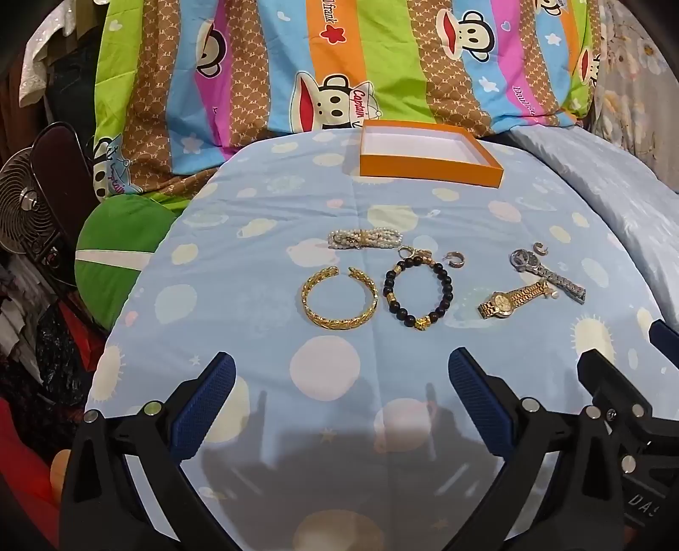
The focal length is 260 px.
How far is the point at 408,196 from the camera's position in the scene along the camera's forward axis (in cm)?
29.5

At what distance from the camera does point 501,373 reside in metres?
0.148

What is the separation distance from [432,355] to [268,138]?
0.589 m

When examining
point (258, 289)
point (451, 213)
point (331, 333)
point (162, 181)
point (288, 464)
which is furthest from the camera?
point (162, 181)

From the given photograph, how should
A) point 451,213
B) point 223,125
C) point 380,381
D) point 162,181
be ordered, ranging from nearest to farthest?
point 380,381, point 451,213, point 162,181, point 223,125

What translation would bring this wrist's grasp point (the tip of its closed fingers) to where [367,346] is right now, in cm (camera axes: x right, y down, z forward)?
(2.0, 1.4, 4.4)

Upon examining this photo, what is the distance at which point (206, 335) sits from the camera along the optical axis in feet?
0.610

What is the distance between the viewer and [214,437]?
13.3 cm

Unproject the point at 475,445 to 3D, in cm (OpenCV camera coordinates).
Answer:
(8.4, 10.4, 12.0)

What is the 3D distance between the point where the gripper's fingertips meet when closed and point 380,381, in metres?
0.050

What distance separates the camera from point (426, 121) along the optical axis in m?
0.534

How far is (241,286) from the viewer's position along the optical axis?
8.60 inches

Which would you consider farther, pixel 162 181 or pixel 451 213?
pixel 162 181

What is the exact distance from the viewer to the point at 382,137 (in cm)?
44.0

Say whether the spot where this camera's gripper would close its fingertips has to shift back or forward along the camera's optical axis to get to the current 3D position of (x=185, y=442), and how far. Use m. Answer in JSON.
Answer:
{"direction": "back", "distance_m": 0.071}

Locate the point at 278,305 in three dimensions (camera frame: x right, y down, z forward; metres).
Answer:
(-0.048, 0.024, 0.203)

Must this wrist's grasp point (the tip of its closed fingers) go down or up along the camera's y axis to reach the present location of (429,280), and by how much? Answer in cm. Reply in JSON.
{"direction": "up", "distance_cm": 3.0}

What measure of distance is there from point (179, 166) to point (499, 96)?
2.830 feet

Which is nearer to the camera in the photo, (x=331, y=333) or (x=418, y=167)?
(x=331, y=333)

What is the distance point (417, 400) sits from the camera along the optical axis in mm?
146

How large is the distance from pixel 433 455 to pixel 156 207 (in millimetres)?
603

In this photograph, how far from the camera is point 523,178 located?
1.104 ft

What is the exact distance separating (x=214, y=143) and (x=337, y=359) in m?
0.644

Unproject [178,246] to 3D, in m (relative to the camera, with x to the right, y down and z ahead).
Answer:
(-0.189, -0.034, 0.266)

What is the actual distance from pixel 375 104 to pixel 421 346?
0.585 m

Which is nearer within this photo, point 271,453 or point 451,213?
point 271,453

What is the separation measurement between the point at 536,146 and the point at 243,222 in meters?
0.599
